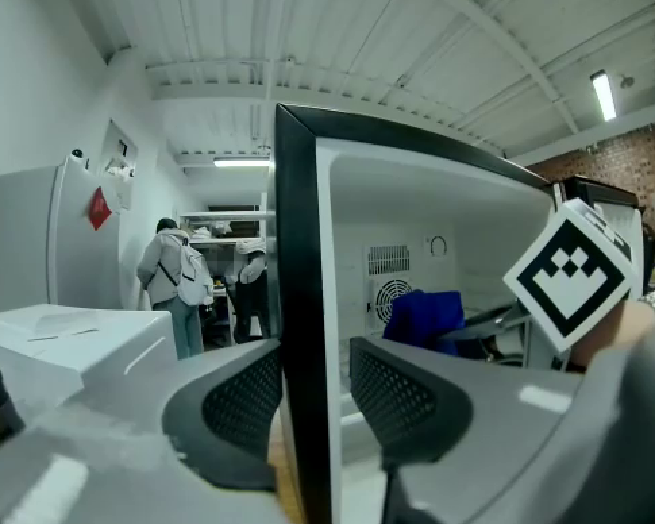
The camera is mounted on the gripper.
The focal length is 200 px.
- how far the spot at <172, 215> from the spot at <434, 76>
In m, please.
= 3.83
- what's the gap in depth from the spot at <434, 76> to the spot at <241, 188>
In m, please.
= 1.87
- So how far away from us is the spot at <423, 328> in this picture? In m, please.
= 0.19
- What's the z-distance of the spot at <172, 215> from the camera? In m, please.
= 2.49
- Could you estimate how far the spot at <166, 72> is from the camera? In m, please.
= 1.13
- farther from camera: the spot at <230, 95> or the spot at <467, 297>?
= spot at <230, 95>
- What's the spatial distance between the spot at <423, 328> and the spot at <166, 72>? In m, please.
= 2.68
